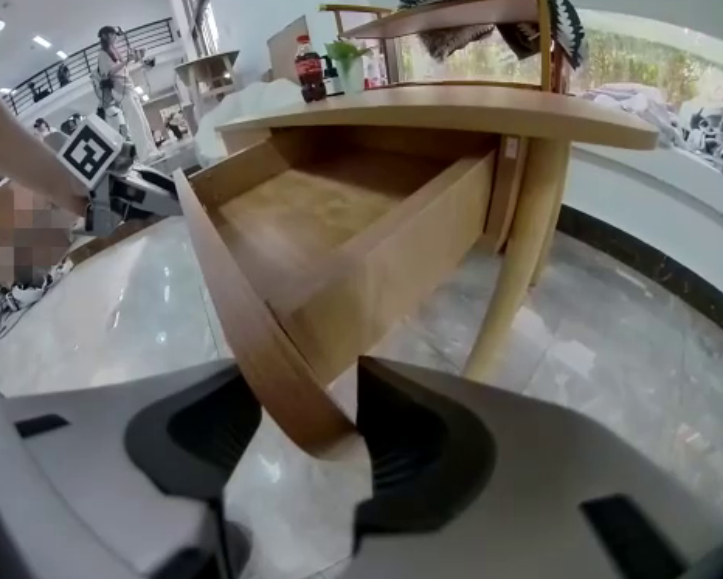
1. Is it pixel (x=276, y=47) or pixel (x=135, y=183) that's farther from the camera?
pixel (x=276, y=47)
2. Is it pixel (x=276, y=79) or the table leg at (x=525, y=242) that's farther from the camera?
pixel (x=276, y=79)
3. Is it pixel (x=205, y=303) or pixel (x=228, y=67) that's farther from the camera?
pixel (x=228, y=67)
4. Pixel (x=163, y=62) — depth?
2.766 m
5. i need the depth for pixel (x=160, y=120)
3.460 m
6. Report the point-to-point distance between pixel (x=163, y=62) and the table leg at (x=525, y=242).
7.717 m
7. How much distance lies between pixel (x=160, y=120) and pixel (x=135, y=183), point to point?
6.826 m
